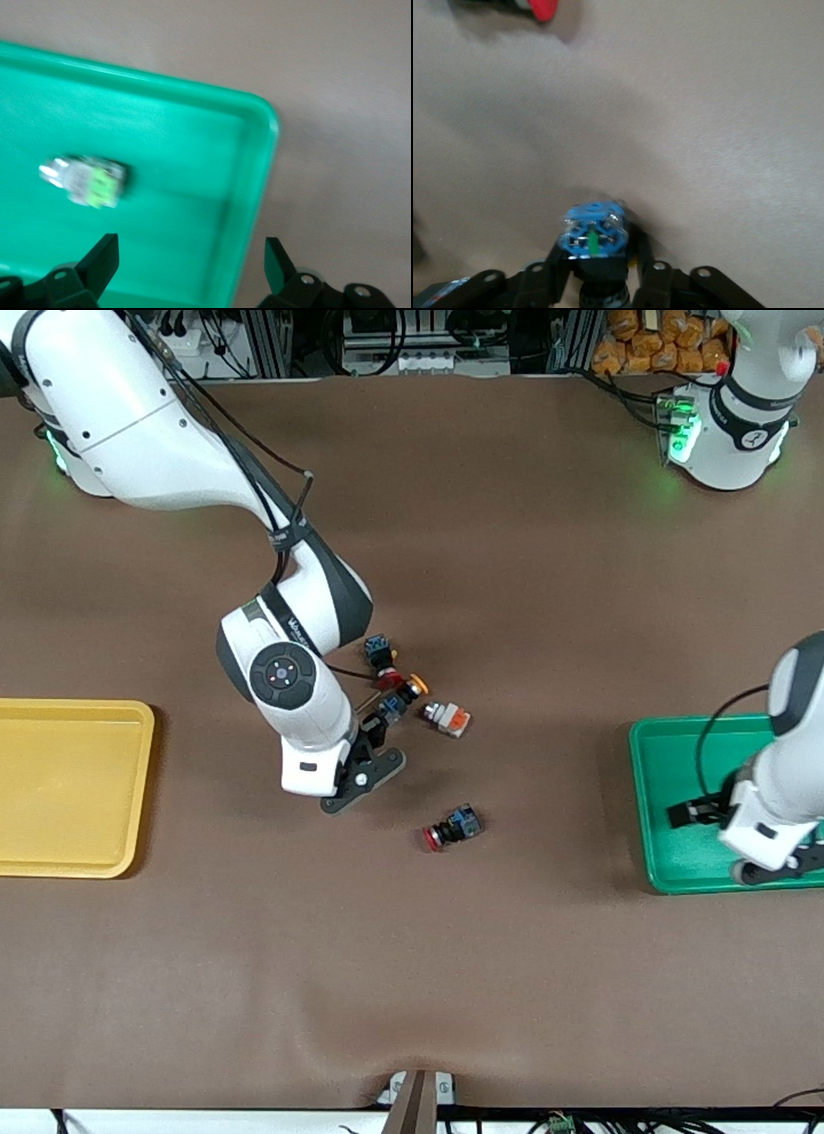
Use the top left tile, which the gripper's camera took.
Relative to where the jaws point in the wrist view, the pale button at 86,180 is 3.8 cm up.
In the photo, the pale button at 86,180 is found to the left of the gripper.
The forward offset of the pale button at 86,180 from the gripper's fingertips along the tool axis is 4.6 cm.
